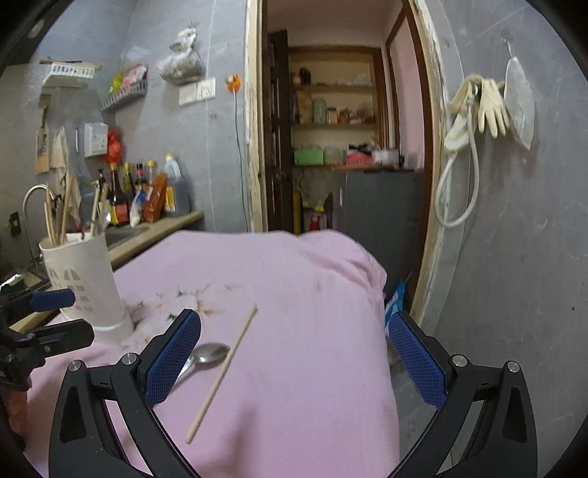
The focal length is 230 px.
Between point (200, 79) and point (222, 317), the greater distance from the camera belongs to point (200, 79).
The camera's distance to point (366, 103) comes out to 1.729 m.
Comparing point (234, 345) and point (416, 176), the more distant object is point (416, 176).
The estimated depth of point (212, 274) from the camera is 0.366 m.
The camera's distance to point (363, 62) comes out to 1.560 m.
